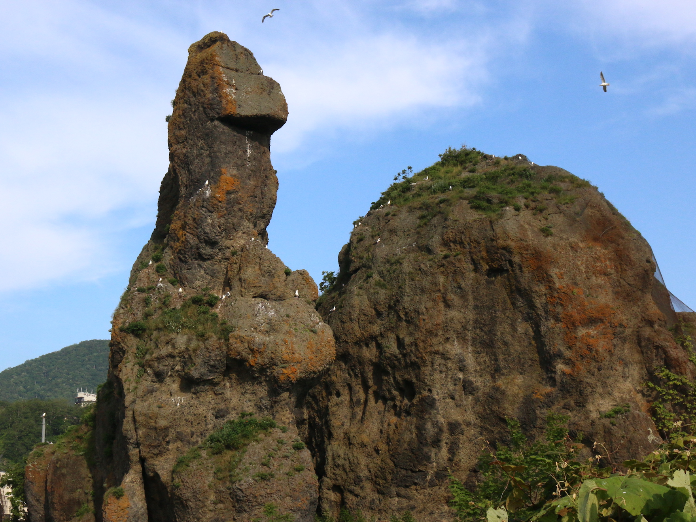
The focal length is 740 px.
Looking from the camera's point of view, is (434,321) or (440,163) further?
(440,163)

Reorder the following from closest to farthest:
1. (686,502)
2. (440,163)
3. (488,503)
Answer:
(686,502) → (488,503) → (440,163)

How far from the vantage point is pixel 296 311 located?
2352 centimetres

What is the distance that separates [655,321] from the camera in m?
24.1

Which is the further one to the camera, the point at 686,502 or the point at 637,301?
the point at 637,301

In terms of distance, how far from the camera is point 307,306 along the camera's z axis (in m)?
24.0

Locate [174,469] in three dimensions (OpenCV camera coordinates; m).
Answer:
(-4.95, 5.95, 20.98)

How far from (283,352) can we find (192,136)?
27.8 ft

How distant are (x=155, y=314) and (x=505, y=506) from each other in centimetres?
1901

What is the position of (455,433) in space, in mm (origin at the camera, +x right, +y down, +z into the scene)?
(3377, 5412, 23093)

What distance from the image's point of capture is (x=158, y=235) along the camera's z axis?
27.2 m

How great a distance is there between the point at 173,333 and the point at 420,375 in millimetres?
7972

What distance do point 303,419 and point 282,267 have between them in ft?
16.9

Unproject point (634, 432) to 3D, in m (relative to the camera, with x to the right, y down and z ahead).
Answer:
(8.42, 5.02, 21.65)

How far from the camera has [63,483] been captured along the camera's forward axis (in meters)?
24.8

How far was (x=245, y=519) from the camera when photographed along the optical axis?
2039cm

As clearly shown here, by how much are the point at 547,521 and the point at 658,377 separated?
20448 millimetres

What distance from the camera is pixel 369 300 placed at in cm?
2566

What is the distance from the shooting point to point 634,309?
23.9m

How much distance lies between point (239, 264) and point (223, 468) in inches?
264

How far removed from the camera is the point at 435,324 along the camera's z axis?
79.4 feet

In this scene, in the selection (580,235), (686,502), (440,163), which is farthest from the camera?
(440,163)

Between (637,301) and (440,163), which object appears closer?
(637,301)
